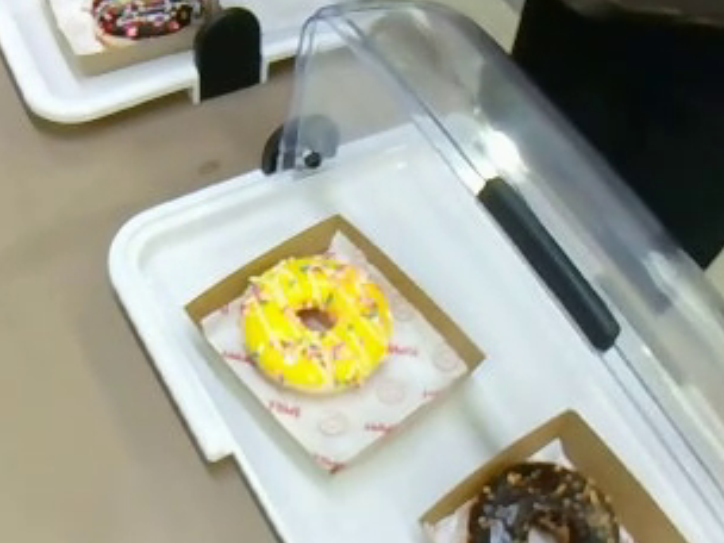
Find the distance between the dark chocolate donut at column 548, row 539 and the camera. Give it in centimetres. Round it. About 47 cm.
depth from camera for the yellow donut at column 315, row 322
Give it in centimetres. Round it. I'd say 53 cm.
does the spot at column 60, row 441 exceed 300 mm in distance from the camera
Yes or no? yes
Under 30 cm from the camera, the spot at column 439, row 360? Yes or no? no
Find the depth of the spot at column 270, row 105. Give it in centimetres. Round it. Close to 68 cm.
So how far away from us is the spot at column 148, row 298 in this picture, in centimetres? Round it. About 53 cm.
